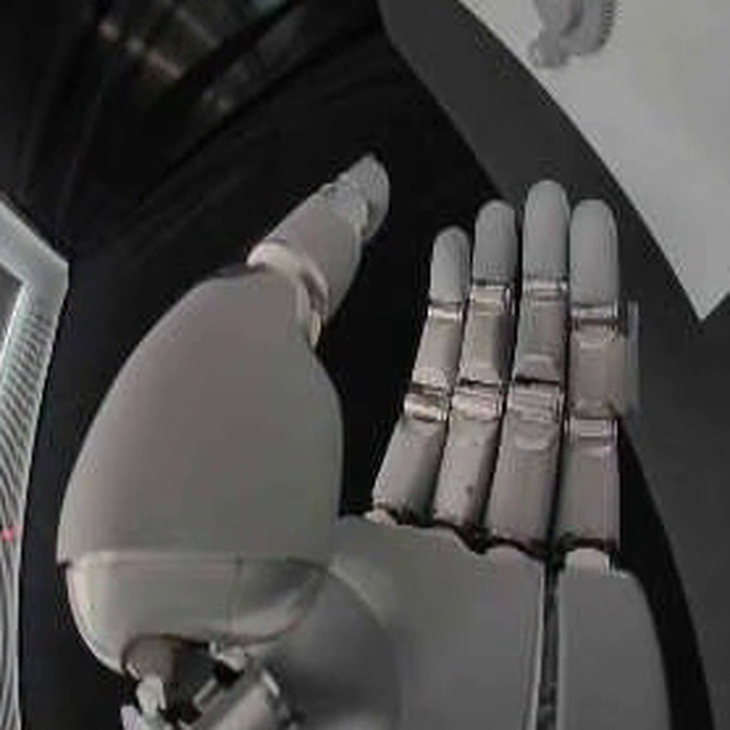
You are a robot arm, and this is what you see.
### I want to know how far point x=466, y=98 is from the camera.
13.4 inches

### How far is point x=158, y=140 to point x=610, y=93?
58.9 inches

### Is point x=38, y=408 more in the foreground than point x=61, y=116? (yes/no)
No

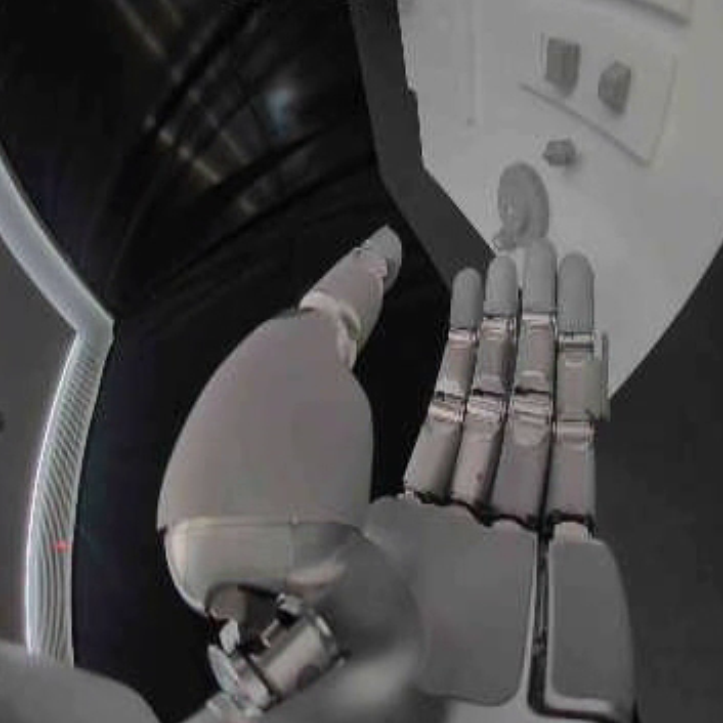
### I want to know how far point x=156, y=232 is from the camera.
46.5 inches

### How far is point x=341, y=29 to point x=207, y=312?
41.2 inches

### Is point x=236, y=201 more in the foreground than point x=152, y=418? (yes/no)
No

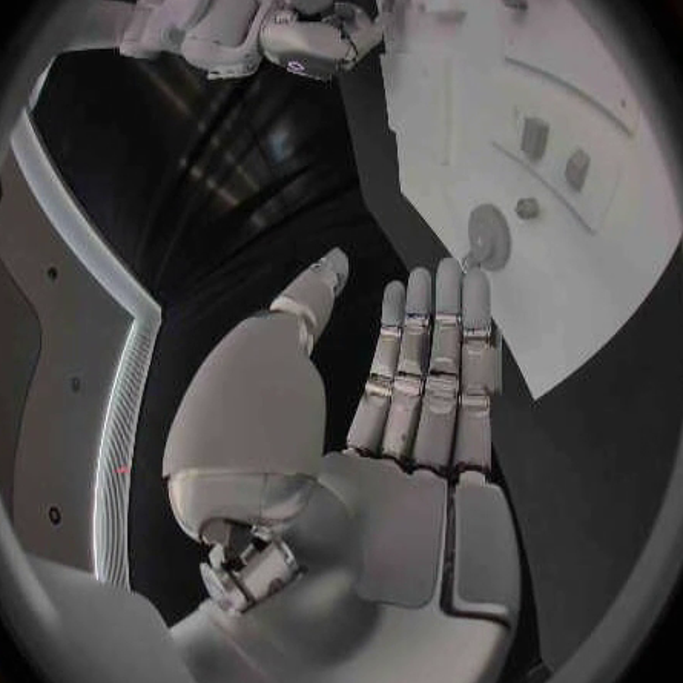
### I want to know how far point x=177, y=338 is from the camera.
47.3 inches

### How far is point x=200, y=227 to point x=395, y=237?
50.8 inches

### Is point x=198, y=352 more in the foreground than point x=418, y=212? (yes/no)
No

